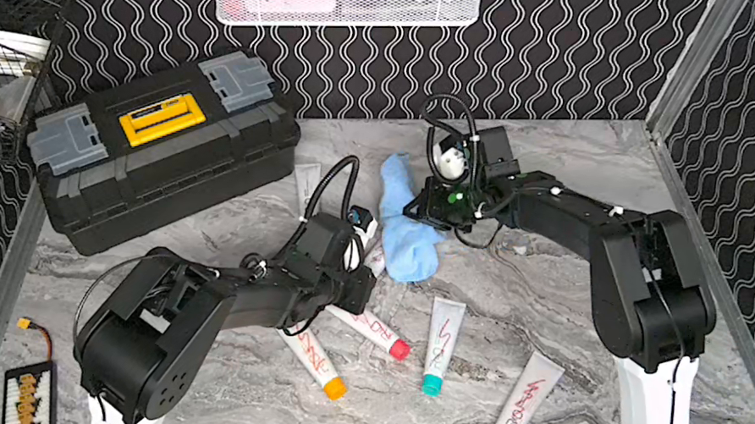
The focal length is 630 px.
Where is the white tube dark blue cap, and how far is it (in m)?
(542, 372), 0.910 m
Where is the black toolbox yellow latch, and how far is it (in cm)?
(156, 154), 96.3 cm
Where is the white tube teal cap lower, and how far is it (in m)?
(447, 315), 0.962 m
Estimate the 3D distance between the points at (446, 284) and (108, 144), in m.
0.568
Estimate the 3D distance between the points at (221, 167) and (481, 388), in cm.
51.7
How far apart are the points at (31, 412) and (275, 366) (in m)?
0.337
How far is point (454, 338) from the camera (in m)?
0.935
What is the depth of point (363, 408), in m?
0.883
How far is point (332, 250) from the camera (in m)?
0.811
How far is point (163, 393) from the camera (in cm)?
52.8
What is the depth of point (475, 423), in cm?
87.2
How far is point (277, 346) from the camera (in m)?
0.937
